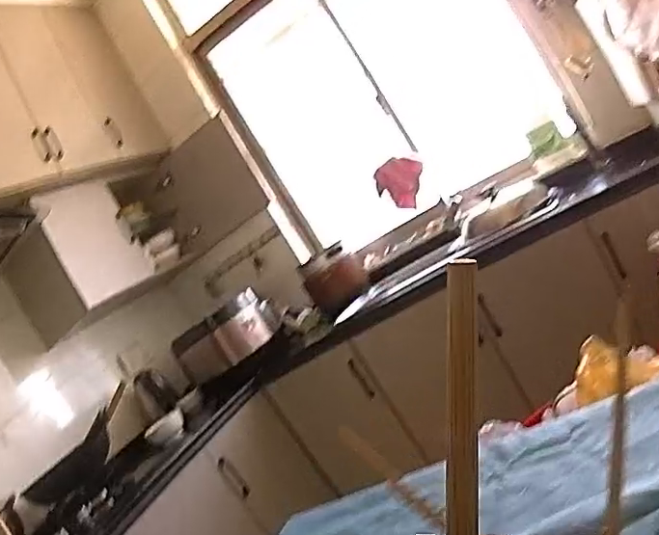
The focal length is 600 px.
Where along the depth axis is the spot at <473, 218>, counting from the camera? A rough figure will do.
Approximately 167 centimetres.
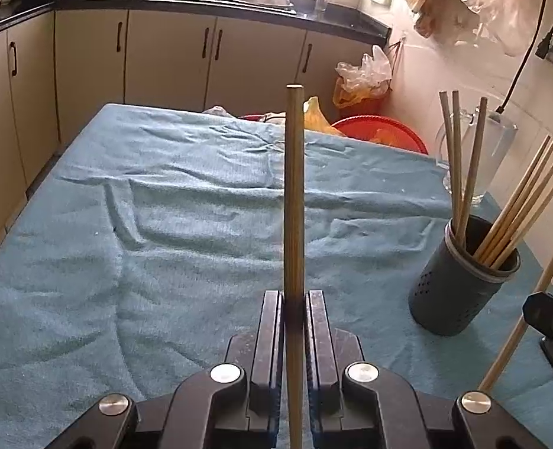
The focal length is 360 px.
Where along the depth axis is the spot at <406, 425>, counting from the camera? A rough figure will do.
Approximately 6 centimetres.
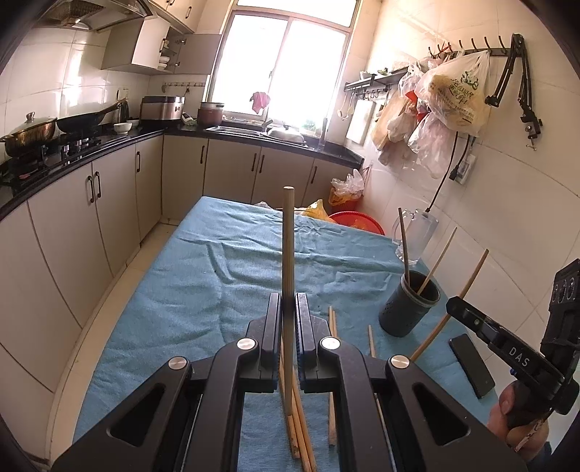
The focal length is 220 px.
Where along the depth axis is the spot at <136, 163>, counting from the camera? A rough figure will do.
Approximately 103 centimetres.
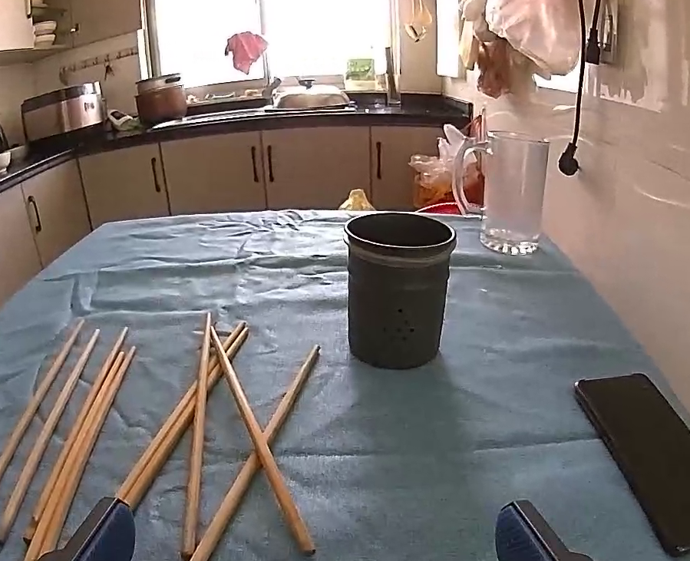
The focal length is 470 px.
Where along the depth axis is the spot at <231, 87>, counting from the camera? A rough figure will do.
Approximately 206 centimetres.
